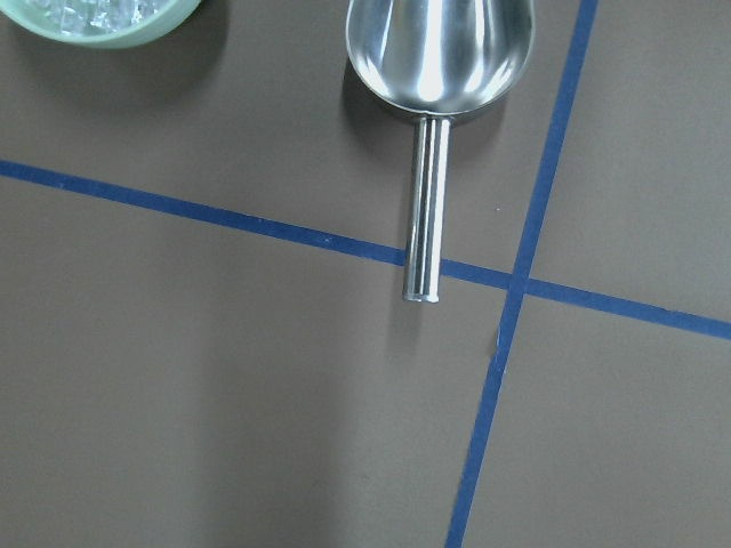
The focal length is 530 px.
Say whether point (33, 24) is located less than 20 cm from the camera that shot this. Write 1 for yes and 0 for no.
0
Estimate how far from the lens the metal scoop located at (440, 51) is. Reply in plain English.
The range from the camera to the metal scoop located at (440, 51) is 29.2 cm.
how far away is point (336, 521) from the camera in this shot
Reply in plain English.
In this image, the depth of point (336, 521) is roughly 33.2 cm.
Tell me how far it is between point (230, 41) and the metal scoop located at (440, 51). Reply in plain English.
The distance of point (230, 41) from the metal scoop located at (440, 51) is about 12.7 cm.
